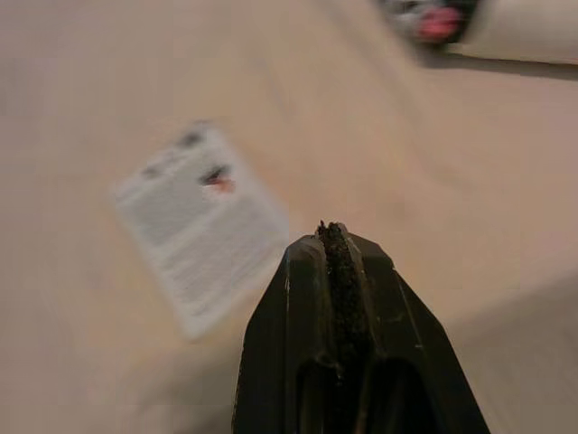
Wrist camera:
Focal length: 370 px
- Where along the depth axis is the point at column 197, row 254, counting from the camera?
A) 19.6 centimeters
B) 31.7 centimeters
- B) 31.7 centimeters
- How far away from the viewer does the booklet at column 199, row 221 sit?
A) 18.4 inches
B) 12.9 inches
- B) 12.9 inches
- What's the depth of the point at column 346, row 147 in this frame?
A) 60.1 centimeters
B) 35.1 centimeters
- B) 35.1 centimeters
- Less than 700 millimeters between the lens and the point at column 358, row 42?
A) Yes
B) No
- A) Yes
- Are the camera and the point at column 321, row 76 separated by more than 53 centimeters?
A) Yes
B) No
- B) No
